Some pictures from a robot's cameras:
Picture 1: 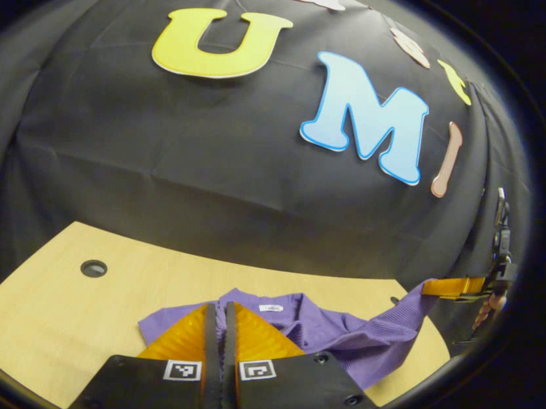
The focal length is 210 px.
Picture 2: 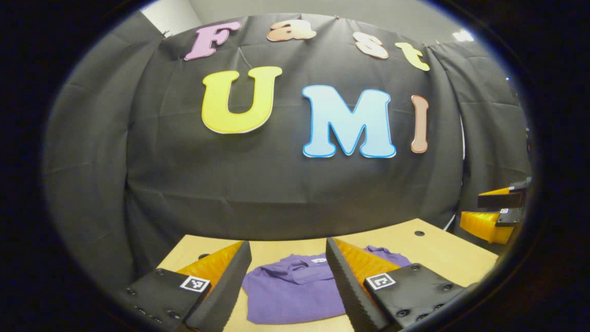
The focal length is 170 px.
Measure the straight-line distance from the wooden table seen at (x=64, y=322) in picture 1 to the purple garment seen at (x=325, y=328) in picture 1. Roughly 49.5 cm in a straight line.
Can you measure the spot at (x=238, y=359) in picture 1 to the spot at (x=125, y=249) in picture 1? approx 45.4 cm
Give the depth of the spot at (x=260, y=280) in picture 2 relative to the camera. Maybe 33.9 cm.
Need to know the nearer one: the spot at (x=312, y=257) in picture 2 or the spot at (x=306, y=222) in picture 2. The spot at (x=312, y=257) in picture 2 is closer.
